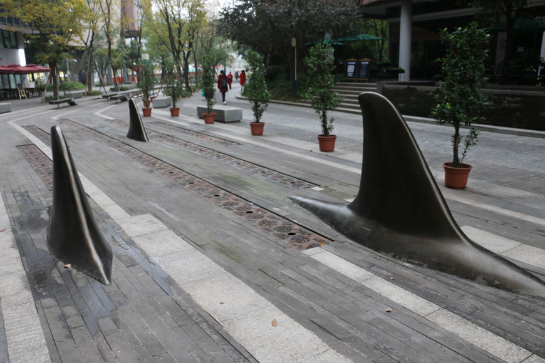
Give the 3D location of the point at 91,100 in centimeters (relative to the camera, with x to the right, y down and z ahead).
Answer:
(-1352, -607, 3294)

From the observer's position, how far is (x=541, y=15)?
73.8ft

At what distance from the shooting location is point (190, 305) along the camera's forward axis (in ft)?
14.0

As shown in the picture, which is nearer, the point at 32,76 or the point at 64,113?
the point at 64,113

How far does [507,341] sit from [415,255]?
5.07 feet

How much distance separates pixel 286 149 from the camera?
40.5ft

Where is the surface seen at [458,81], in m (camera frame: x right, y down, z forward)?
(3.42, -1.84, 8.12)

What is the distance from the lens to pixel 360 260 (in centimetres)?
523

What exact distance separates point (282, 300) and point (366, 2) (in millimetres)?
23947

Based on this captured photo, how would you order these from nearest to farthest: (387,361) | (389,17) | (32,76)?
1. (387,361)
2. (389,17)
3. (32,76)

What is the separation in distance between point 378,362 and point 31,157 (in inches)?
439

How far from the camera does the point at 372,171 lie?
5570mm

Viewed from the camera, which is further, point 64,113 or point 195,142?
point 64,113

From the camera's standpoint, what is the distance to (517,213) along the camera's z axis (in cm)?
687

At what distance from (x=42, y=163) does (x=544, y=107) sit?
47.4ft

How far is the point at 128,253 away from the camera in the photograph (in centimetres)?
549

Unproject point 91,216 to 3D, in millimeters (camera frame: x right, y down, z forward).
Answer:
(-2208, 425, 5379)

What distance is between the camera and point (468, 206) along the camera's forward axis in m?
7.26

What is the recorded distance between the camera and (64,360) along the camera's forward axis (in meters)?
3.45

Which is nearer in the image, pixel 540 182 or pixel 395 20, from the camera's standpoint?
pixel 540 182

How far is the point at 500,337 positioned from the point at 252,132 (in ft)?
38.8

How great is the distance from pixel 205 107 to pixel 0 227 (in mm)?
13627

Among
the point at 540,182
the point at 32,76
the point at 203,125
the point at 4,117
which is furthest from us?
the point at 32,76
